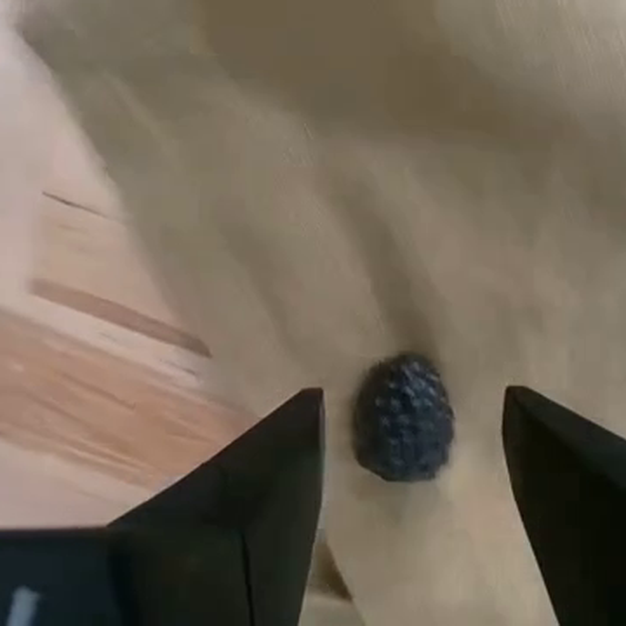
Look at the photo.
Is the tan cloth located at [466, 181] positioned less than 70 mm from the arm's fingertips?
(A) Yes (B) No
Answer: A
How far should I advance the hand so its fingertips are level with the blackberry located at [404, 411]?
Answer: 0.2 in
